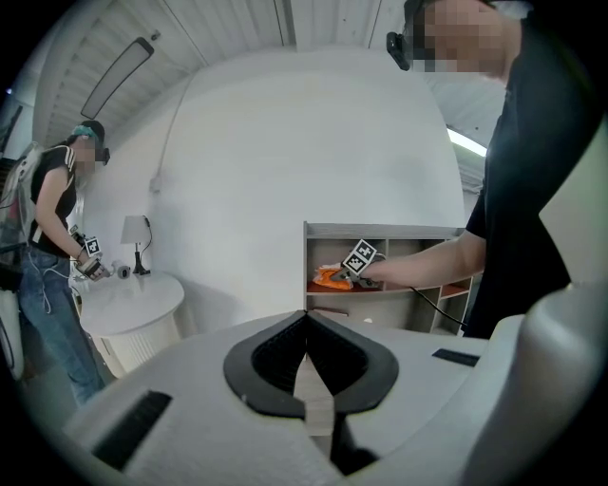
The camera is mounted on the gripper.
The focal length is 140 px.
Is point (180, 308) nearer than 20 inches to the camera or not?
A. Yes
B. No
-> B
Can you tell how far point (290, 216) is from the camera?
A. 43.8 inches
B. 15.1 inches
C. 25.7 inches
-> C
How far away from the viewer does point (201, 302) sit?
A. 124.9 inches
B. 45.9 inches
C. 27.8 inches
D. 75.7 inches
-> C
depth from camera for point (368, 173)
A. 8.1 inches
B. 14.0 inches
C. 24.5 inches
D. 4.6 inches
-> C
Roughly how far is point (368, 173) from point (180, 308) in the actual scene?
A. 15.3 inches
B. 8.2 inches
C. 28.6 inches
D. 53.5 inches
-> D
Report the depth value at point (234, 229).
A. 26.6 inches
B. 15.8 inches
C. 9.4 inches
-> A
